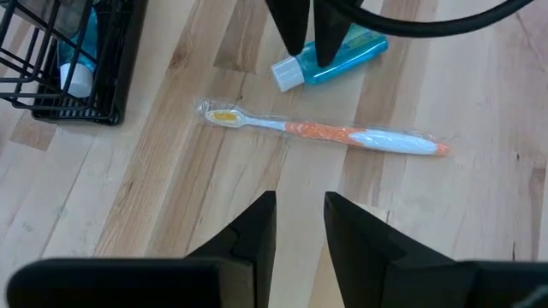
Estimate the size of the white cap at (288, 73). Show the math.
True span ≈ 2.2 cm
Endpoints: (282, 60), (294, 86)
Apparent span = √((294 − 282)² + (86 − 60)²) = 29 px
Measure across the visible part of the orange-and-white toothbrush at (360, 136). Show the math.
True span ≈ 19.2 cm
Endpoints: (204, 114), (448, 149)
Apparent span = √((448 − 204)² + (149 − 114)²) = 246 px
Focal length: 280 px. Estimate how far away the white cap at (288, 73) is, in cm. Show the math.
Depth = focal length × true span ÷ apparent span = 280 × 2.2 ÷ 29 = 21.2 cm
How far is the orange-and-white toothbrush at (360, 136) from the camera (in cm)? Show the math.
Depth = focal length × true span ÷ apparent span = 280 × 19.2 ÷ 246 = 21.9 cm
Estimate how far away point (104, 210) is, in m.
0.231
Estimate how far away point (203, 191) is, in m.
0.222
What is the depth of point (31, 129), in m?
0.264
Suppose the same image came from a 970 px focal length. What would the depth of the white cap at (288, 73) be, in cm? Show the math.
Depth = focal length × true span ÷ apparent span = 970 × 2.2 ÷ 29 = 73.6 cm
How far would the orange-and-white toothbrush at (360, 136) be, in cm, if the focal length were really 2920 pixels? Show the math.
Depth = focal length × true span ÷ apparent span = 2920 × 19.2 ÷ 246 = 227.9 cm
